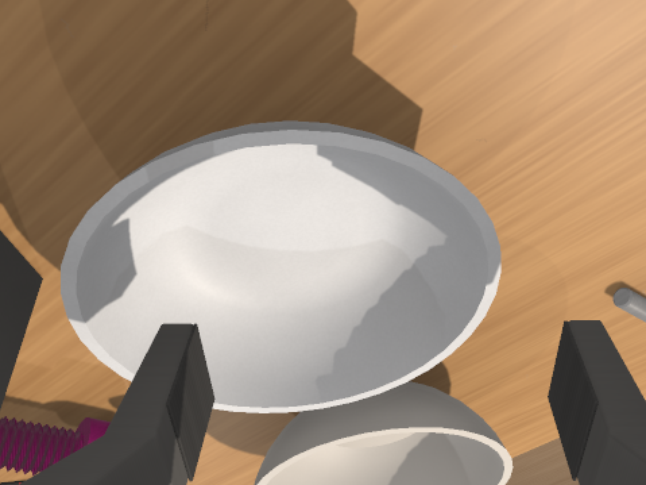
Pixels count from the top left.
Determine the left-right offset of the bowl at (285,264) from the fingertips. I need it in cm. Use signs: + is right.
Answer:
-2.5
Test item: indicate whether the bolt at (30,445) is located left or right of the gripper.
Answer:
left
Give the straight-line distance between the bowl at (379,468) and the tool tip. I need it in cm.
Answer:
14.0
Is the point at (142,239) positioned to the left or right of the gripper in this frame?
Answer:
left
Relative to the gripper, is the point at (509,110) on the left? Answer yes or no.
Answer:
no
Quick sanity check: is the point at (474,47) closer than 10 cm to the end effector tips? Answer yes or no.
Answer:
yes
